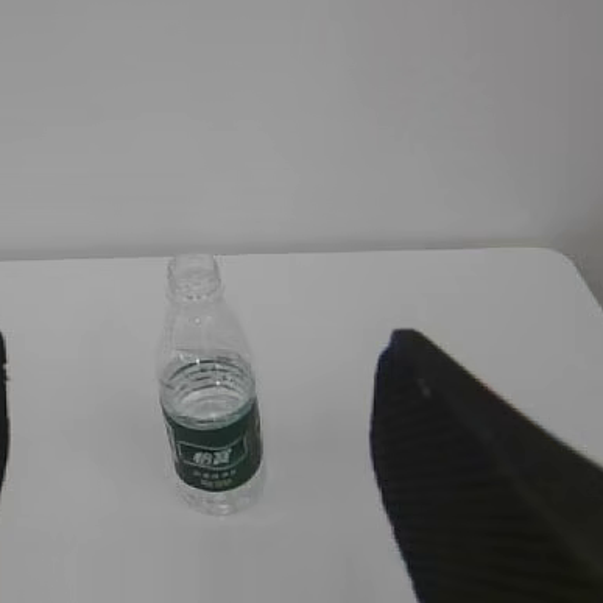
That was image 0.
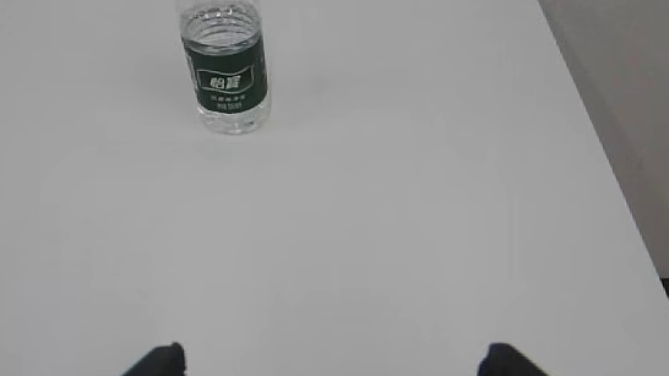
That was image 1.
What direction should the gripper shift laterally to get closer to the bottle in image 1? left
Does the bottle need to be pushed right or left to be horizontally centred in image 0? right
